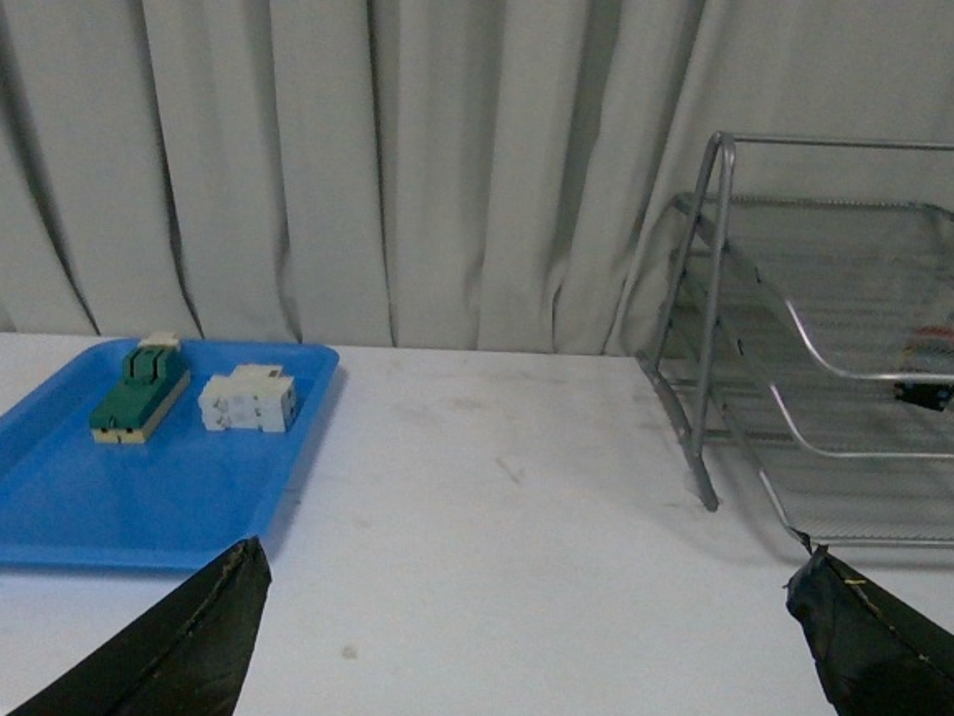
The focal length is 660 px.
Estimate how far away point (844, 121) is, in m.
0.602
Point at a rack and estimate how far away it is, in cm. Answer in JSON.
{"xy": [713, 331], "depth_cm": 52.5}
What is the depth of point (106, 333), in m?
0.760
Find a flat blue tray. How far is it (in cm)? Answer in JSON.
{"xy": [37, 498], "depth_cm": 51.9}
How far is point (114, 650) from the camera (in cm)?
7.3
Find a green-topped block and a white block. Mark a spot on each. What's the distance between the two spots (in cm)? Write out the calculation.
Green-topped block: at (141, 396), depth ≈ 59.1 cm
White block: at (248, 402), depth ≈ 58.6 cm
Offset across the image ≈ 10.0 cm
Depth offset = 59.1 - 58.6 = 0.5 cm
Total distance = √(offset across the image² + depth offset²) = √(10.0² + 0.5²) = 10.0 cm
